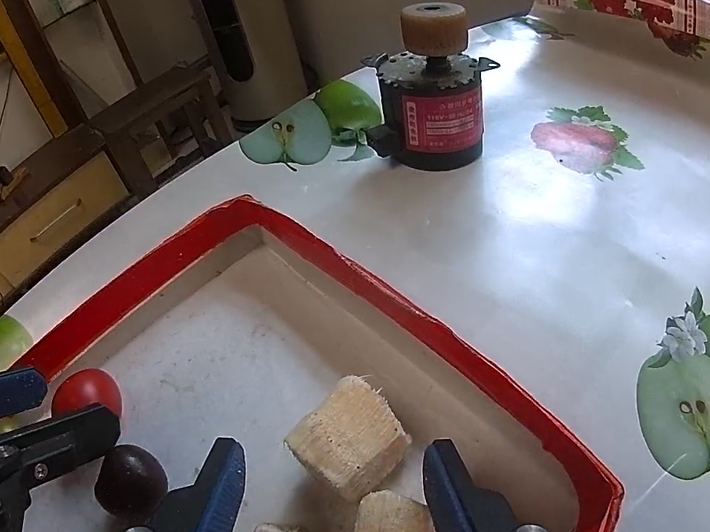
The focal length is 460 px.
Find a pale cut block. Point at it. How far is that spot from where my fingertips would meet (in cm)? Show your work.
Where the fingertips would meet: at (334, 458), depth: about 12.9 cm
Pale cut block: at (349, 442), depth: about 13.2 cm
Forward = object depth - fingertip depth = 13.2 - 12.9 = 0.3 cm
Right of the fingertips: about 0.5 cm
Down from the fingertips: about -0.4 cm
Distance = sqrt(forward^2 + right^2 + down^2) = sqrt(0.3^2 + 0.5^2 + (-0.4)^2) = 0.7 cm
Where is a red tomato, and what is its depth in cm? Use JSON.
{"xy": [89, 385], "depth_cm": 16.8}
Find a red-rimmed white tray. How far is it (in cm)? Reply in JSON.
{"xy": [238, 321], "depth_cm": 20.3}
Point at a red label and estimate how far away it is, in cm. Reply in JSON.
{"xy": [440, 123], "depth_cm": 22.0}
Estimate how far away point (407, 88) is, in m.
0.209
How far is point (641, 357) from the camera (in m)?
0.155
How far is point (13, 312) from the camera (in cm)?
21.7
